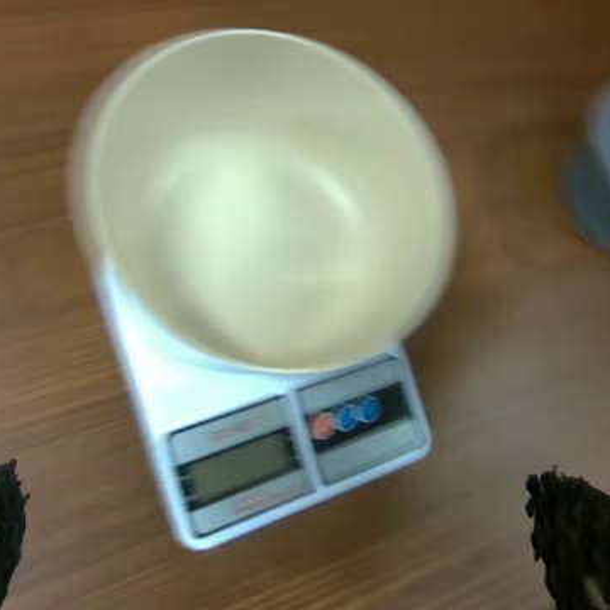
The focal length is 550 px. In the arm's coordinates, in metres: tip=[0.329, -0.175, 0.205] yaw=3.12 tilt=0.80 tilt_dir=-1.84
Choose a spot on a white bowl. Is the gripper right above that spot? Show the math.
White bowl: pixel (265, 210)
Spot straight below the gripper: (194, 488)
Gap right in the picture ≈ 0.028 m
Gap up in the picture ≈ 0.146 m
Picture right, in the arm's axes = (cos(yaw), sin(yaw)) = (cos(3.12), sin(3.12)) = (-1.000, 0.022)
Picture up, in the arm's axes = (-sin(yaw), cos(yaw)) = (-0.022, -1.000)
Move = gap right × picture right + gap up × picture up = 0.028 × (-1.000, 0.022) + 0.146 × (-0.022, -1.000) = (-0.031, -0.145) m
New position = tip + move = (0.329, -0.175) + (-0.031, -0.145) = (0.298, -0.320) m
Length of the move = √((-0.031)² + (-0.145)²) = 0.148 m
Lined up (within 0.02 m)? 0.148 ≥ 0.02, so no
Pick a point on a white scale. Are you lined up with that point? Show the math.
White scale: pixel (268, 441)
Spot straight below the gripper: (194, 488)
Gap right in the picture ≈ 0.037 m
Gap up in the picture ≈ 0.024 m
Picture right, in the arm's axes = (cos(yaw), sin(yaw)) = (cos(3.12), sin(3.12)) = (-1.000, 0.022)
Picture up, in the arm's axes = (-sin(yaw), cos(yaw)) = (-0.022, -1.000)
Move = gap right × picture right + gap up × picture up = 0.037 × (-1.000, 0.022) + 0.024 × (-0.022, -1.000) = (-0.038, -0.023) m
New position = tip + move = (0.329, -0.175) + (-0.038, -0.023) = (0.291, -0.198) m
Length of the move = √((-0.038)² + (-0.023)²) = 0.044 m
Lined up (within 0.02 m)? 0.044 ≥ 0.02, so no
